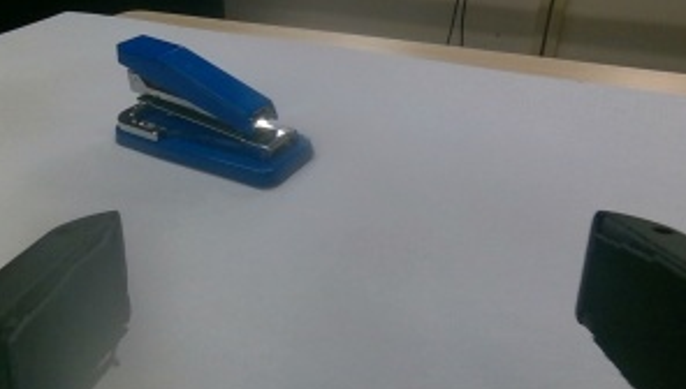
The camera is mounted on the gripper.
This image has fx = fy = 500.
Q: is the stapler at pixel (207, 109) further away than 200 millimeters from cam
Options: No | Yes
A: Yes
Q: Is the point at (230, 56) less than 1000 millimeters out from the lens?
Options: Yes | No
A: Yes
Q: From where this photo was taken, how far away is the point at (212, 378)?
Options: 176 millimeters | 54 millimeters | 318 millimeters | 97 millimeters
A: 176 millimeters
Q: checking depth order, the point at (668, 251) or the point at (513, 283) nearer the camera?
Options: the point at (668, 251) | the point at (513, 283)
A: the point at (668, 251)
Q: What's the distance from my viewpoint to the point at (28, 193)?
Options: 161 millimeters | 275 millimeters
A: 275 millimeters
Q: How far is the point at (237, 327) from where the picture was taken?
Options: 97 millimeters | 137 millimeters | 195 millimeters
A: 195 millimeters
